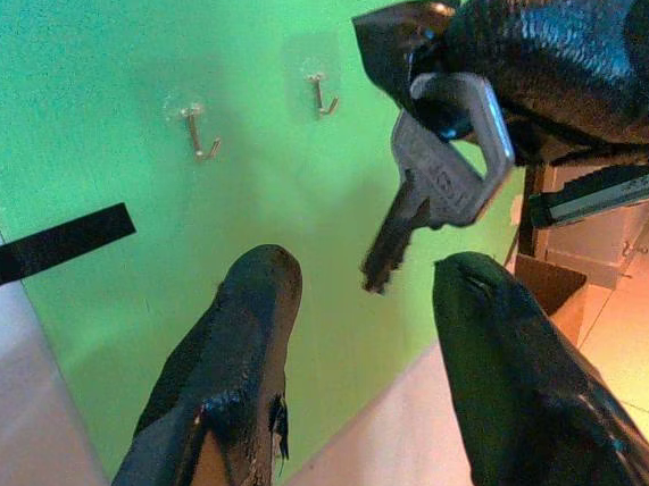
Distance of the key located at column 441, row 184 from the lens? 8.2 cm.
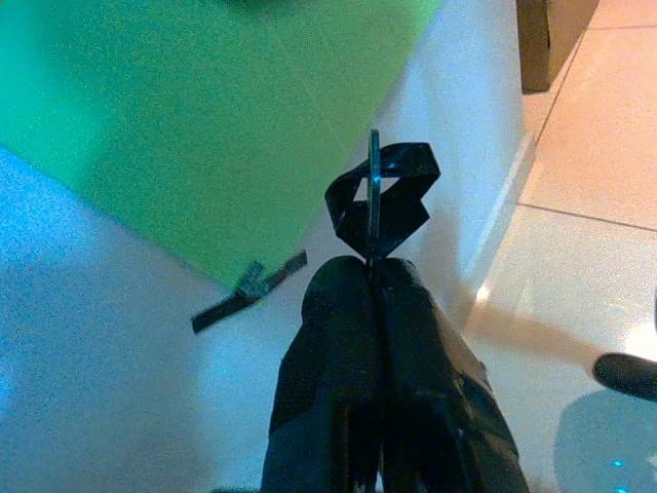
Distance of the point at column 130, row 136 from the lens? 23.3 cm.
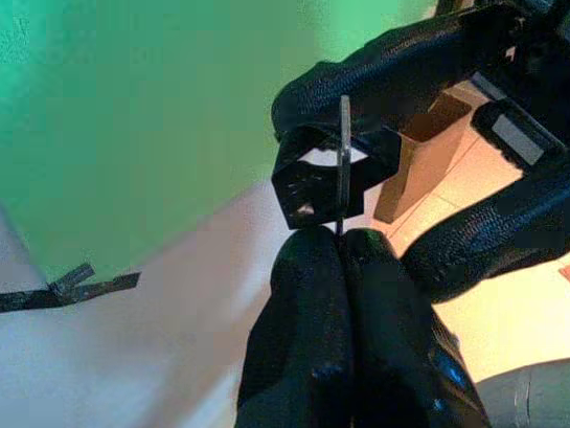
Distance of the key located at column 343, row 162 from the lens? 9.7 cm.
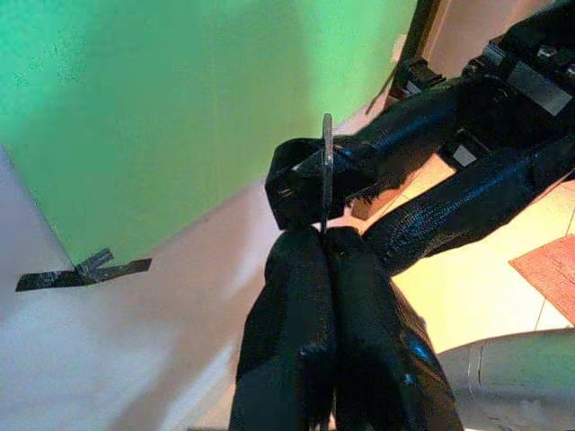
Distance of the point at column 526, row 174 from the lens? 10.9 cm.
